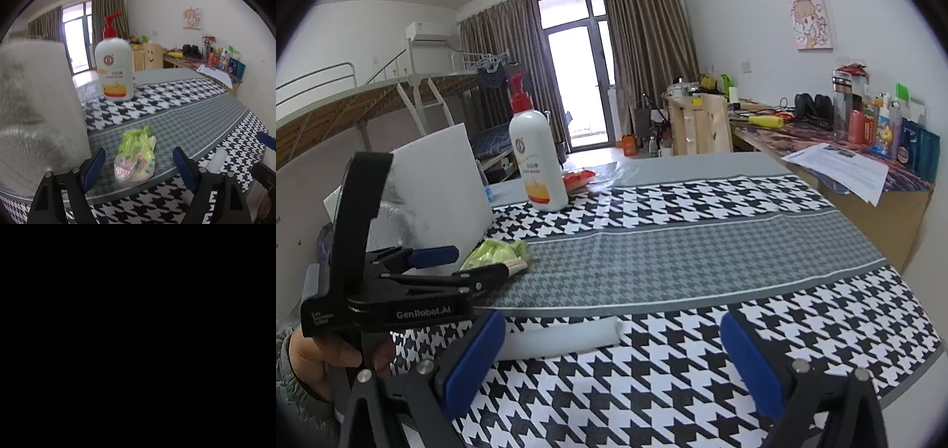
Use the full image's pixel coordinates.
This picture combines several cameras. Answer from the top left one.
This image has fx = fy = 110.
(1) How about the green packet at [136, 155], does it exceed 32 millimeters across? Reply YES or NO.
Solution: YES.
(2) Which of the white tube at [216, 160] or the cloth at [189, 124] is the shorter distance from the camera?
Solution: The white tube.
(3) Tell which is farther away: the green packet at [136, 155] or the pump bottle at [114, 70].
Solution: The pump bottle.
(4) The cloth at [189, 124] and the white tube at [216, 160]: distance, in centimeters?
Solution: 8.9 centimeters.
